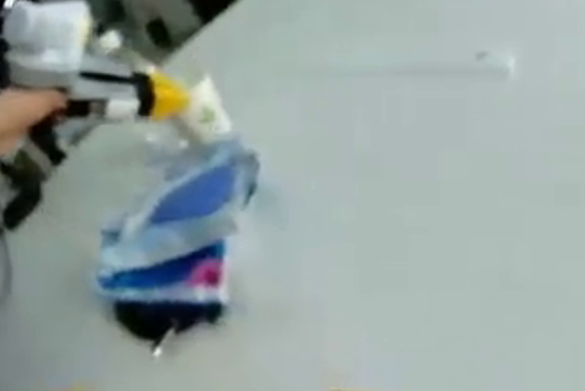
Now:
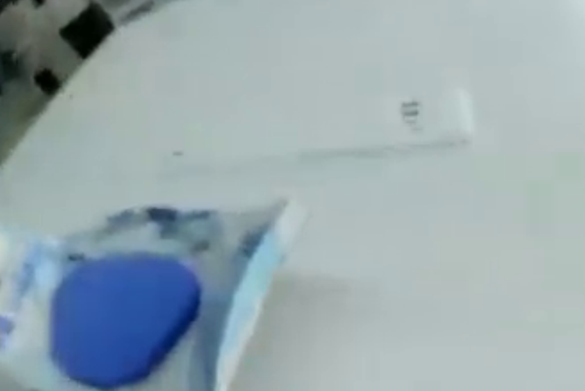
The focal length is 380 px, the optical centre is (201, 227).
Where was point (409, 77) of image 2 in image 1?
[479, 40]
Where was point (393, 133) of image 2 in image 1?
[465, 63]
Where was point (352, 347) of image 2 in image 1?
[436, 142]
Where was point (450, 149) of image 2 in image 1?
[495, 73]
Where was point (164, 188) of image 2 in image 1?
[319, 78]
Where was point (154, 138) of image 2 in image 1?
[307, 54]
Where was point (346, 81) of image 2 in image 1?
[441, 37]
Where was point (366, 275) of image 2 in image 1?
[444, 117]
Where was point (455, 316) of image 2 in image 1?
[490, 135]
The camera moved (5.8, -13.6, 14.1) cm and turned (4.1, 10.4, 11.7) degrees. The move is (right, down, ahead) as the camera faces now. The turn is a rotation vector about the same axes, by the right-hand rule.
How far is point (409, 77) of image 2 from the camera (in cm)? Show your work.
Same point in image 1: (479, 40)
Lens distortion: too large to triangulate
Estimated depth: about 23.3 cm
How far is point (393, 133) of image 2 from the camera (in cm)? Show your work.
Same point in image 1: (465, 63)
Lens distortion: too large to triangulate
Estimated depth: about 21.3 cm
